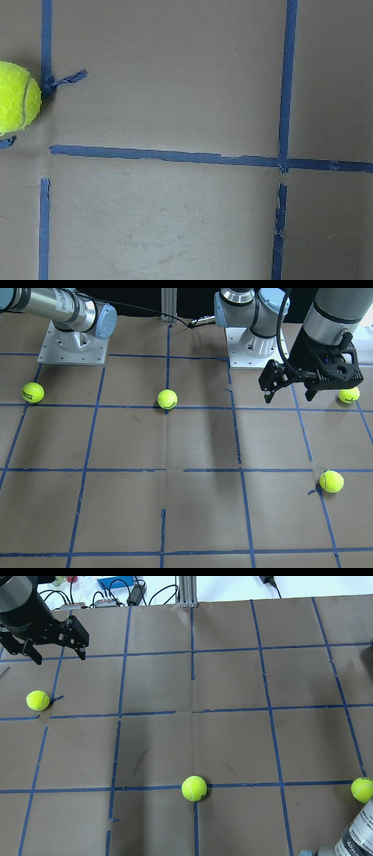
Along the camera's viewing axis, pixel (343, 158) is 46.1 cm out.
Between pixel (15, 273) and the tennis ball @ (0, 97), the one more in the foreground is the tennis ball @ (0, 97).
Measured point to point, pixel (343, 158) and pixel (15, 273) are 35.6 cm apart.
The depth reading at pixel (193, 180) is 48.0 cm.
